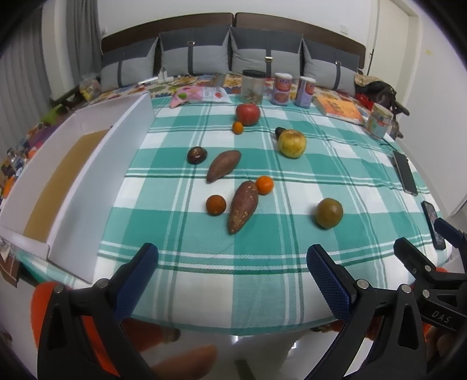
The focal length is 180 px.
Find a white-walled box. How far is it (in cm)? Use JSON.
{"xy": [106, 153], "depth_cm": 25.6}
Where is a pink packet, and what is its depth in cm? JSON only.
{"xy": [188, 94], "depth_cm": 54.9}
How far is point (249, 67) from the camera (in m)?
1.13
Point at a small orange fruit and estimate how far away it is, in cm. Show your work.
Location: (265, 184)
Endpoints: (262, 175), (267, 193)
Size in the image = √((267 − 262)² + (193 − 175)²) = 19 px
Real size ≈ 3.2 cm
Distance = focal length × real size / size in the image = 180 × 3.2 / 19 = 30.3 cm
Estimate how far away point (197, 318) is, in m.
0.18
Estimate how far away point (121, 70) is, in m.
1.02
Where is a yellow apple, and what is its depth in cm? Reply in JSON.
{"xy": [292, 141], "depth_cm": 35.7}
